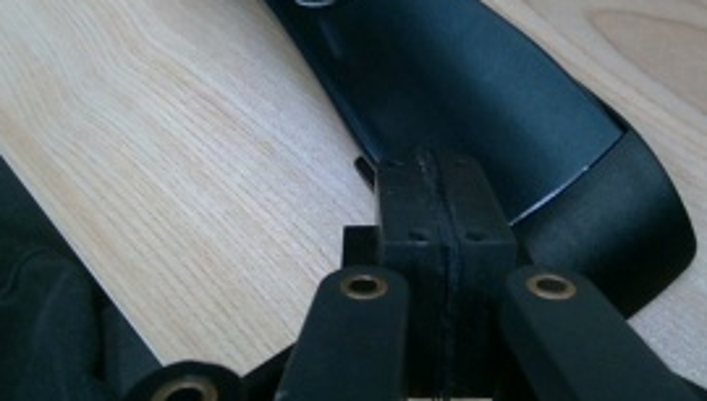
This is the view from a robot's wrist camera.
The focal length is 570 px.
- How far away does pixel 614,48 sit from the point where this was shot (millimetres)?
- The camera is separated from pixel 614,48 by 137 mm.
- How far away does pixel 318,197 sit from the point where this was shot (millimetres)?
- The camera is separated from pixel 318,197 by 142 mm.
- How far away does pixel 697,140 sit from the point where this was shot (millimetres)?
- The camera is separated from pixel 697,140 by 124 mm.
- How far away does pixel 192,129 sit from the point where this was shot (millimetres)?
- The camera is separated from pixel 192,129 by 159 mm.
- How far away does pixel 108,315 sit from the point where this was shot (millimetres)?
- The camera is separated from pixel 108,315 by 239 mm.
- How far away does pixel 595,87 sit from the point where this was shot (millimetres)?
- The camera is separated from pixel 595,87 by 134 mm.
